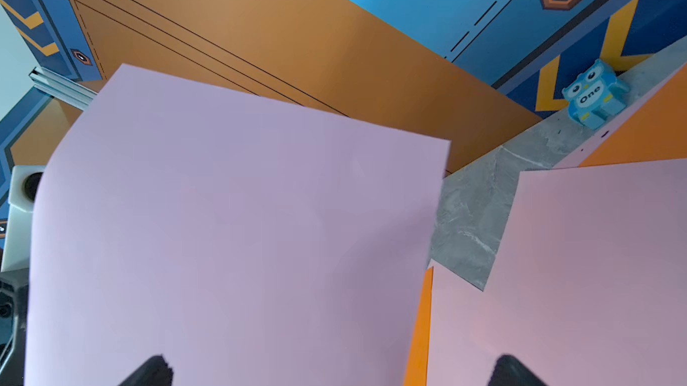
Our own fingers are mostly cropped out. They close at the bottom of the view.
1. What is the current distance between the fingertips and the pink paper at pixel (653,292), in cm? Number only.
30.3
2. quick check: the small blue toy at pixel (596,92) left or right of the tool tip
right
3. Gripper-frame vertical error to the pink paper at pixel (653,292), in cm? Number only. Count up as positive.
-10.1
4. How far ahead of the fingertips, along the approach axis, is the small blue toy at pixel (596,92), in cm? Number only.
31.2
